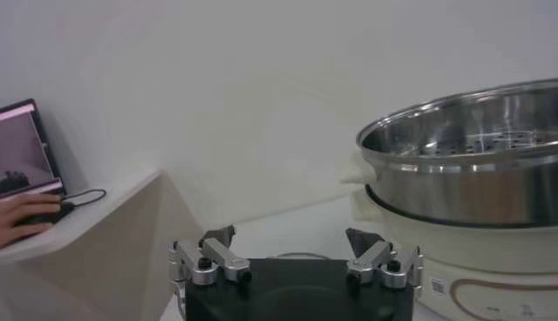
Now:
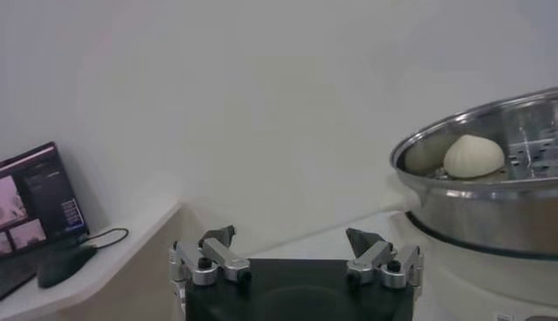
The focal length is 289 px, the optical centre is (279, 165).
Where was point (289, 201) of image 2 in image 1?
[266, 176]
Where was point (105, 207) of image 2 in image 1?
[84, 169]
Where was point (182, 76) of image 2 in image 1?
[170, 44]
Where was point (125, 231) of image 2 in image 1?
[103, 192]
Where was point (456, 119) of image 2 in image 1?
[422, 108]
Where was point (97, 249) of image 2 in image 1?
[74, 207]
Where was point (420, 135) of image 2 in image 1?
[388, 120]
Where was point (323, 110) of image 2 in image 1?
[306, 91]
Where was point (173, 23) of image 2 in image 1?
out of view
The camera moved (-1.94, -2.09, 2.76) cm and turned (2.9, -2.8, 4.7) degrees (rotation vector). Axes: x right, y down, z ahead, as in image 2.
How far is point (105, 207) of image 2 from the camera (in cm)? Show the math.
Same point in image 1: (84, 169)
Lens distortion: small
Without the rotation = (84, 169) rotated by (-2.9, 2.8, -4.7) degrees = (105, 198)
Disparity in y = 198 − 207 = -9 px, too small to triangulate
Depth ≈ 79.2 cm
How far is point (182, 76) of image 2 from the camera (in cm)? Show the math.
Same point in image 1: (170, 44)
Lens distortion: small
Without the rotation = (170, 44) rotated by (-2.9, 2.8, -4.7) degrees = (179, 71)
Disparity in y = 71 − 76 = -5 px, too small to triangulate
Depth ≈ 70.0 cm
